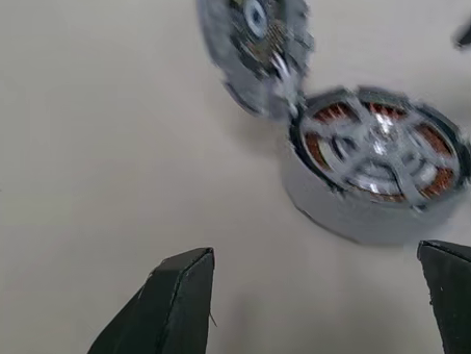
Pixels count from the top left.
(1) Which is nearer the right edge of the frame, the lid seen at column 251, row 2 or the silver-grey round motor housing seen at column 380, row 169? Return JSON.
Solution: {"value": "the silver-grey round motor housing"}
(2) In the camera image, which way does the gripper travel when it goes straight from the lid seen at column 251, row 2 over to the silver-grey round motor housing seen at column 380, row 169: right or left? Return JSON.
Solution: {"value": "right"}
